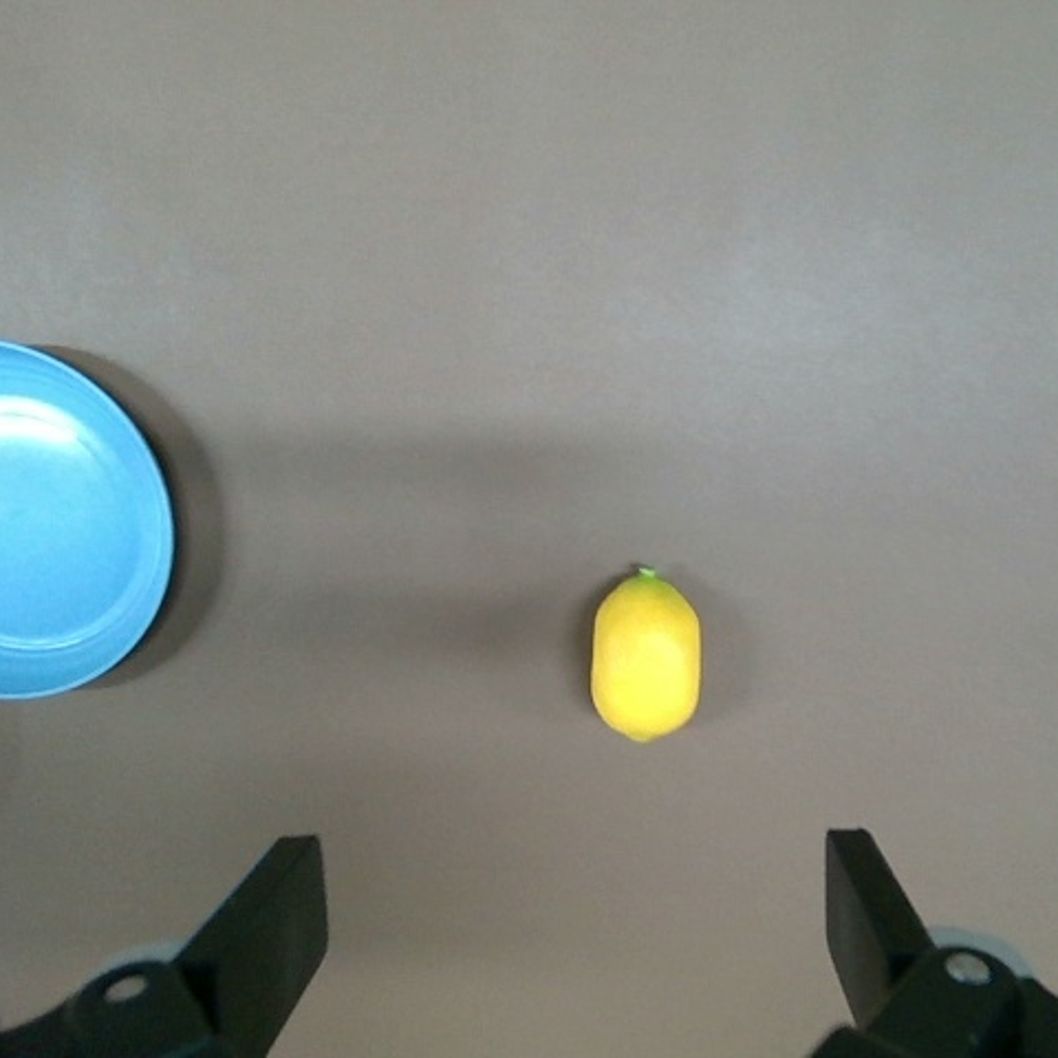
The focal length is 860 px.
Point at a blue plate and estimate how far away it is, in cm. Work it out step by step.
Location: (47, 512)
Edges: (48, 358), (48, 693)
Span in pixels = 693 - 358 = 335 px
Physical span ≈ 18.5 cm
Depth = focal length · physical span / span in pixels = 860 · 18.5 / 335 = 47.5 cm
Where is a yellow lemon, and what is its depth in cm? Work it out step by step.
Location: (644, 673)
Edges: (645, 567), (645, 741)
Span in pixels = 741 - 567 = 174 px
Physical span ≈ 9.1 cm
Depth = focal length · physical span / span in pixels = 860 · 9.1 / 174 = 45.0 cm
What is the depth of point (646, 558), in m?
0.48
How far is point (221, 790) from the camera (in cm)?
50.7
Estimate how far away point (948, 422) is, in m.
0.46
